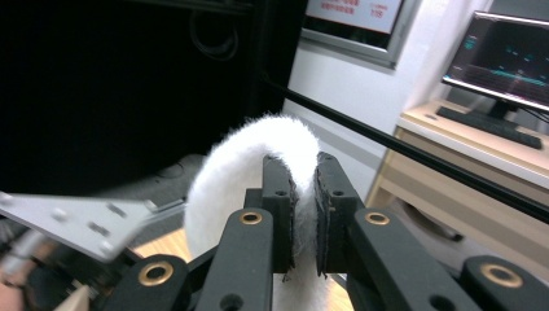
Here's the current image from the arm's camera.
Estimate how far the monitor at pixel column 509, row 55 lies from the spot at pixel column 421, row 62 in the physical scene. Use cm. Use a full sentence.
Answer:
The distance of the spot at pixel column 421, row 62 from the monitor at pixel column 509, row 55 is about 45.6 cm.
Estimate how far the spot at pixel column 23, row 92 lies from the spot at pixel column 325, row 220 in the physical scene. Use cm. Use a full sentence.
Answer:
The distance of the spot at pixel column 325, row 220 from the spot at pixel column 23, row 92 is about 135.9 cm.
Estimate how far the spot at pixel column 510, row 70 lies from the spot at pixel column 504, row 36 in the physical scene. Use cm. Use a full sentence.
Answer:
The distance of the spot at pixel column 504, row 36 from the spot at pixel column 510, row 70 is about 15.3 cm.
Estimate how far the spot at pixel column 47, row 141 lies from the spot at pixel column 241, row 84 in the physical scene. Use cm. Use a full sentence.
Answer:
The distance of the spot at pixel column 241, row 84 from the spot at pixel column 47, row 141 is about 100.8 cm.
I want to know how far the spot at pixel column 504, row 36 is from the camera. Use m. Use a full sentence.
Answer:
From where the picture was taken, the spot at pixel column 504, row 36 is about 1.252 m away.
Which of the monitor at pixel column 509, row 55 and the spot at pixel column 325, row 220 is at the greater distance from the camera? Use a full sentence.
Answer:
Between the monitor at pixel column 509, row 55 and the spot at pixel column 325, row 220, the greater distance from the camera belongs to the monitor at pixel column 509, row 55.
